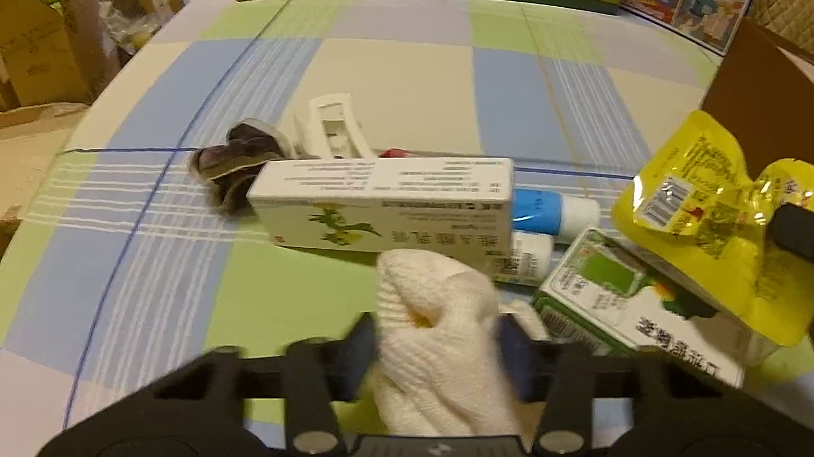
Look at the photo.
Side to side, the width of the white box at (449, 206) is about five centimetres.
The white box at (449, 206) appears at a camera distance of eighteen centimetres.
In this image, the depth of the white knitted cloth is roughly thirteen centimetres.
